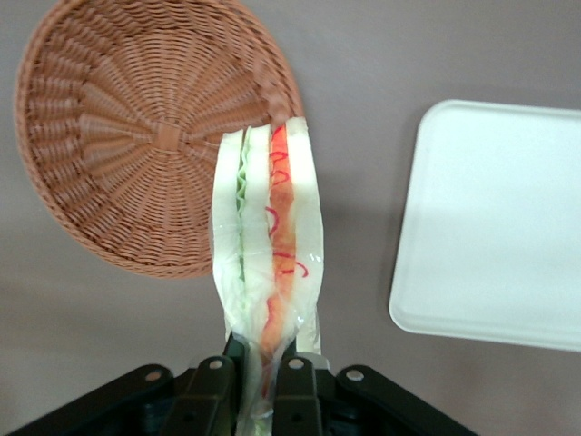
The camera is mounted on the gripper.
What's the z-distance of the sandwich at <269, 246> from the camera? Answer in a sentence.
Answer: I'd say 0.151 m.
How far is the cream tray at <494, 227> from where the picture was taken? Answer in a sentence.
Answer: It's about 0.395 m away.
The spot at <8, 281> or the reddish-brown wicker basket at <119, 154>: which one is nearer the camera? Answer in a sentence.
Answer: The reddish-brown wicker basket at <119, 154> is the nearer one.
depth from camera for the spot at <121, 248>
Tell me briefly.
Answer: Looks like 0.388 m.
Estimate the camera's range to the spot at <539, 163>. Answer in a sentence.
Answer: The spot at <539, 163> sits about 0.375 m away.
